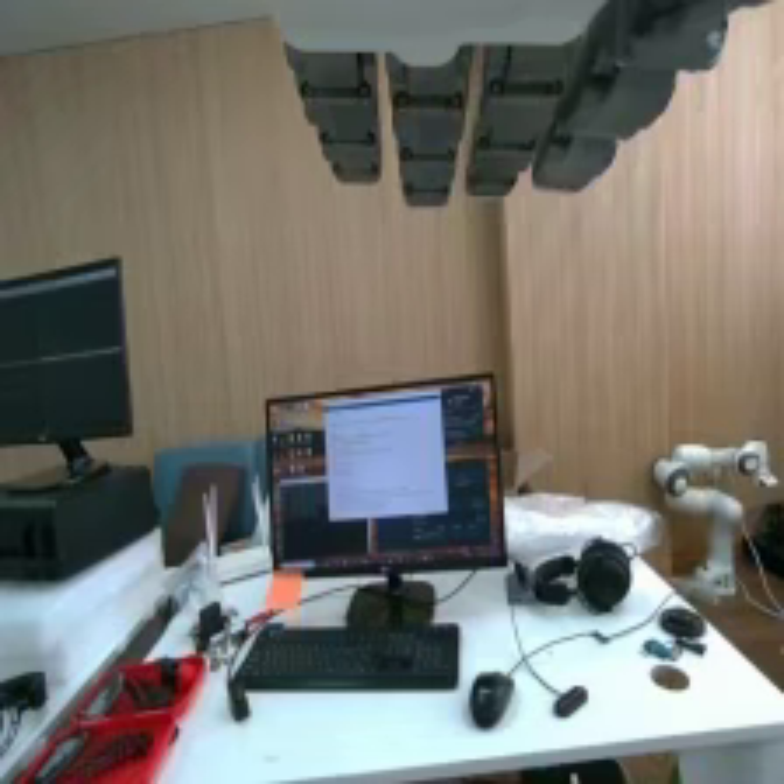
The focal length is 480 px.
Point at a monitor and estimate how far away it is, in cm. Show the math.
Position in the image: (393, 484)
Endpoints: (269, 502), (500, 486)
Apparent span = √((500 - 269)² + (502 - 486)²) = 232 px
Actual span ≈ 52.7 cm
Distance = focal length · actual span / apparent span = 480 · 52.7 / 232 = 109.0 cm
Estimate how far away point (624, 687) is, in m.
0.81
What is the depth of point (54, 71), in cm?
271.6
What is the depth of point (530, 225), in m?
2.47
